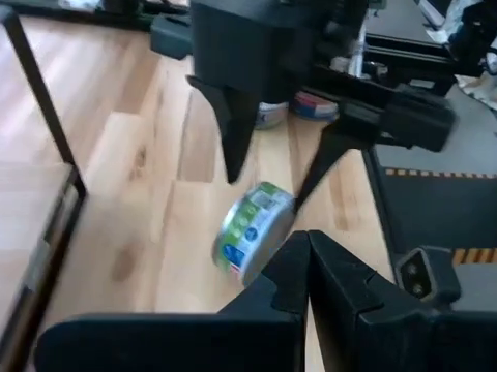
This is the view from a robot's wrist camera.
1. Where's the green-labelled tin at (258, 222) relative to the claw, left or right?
left
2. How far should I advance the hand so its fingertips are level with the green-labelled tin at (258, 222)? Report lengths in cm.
12.9
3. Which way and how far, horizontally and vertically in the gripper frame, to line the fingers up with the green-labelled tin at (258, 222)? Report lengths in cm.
left: 2.6 and down: 5.3
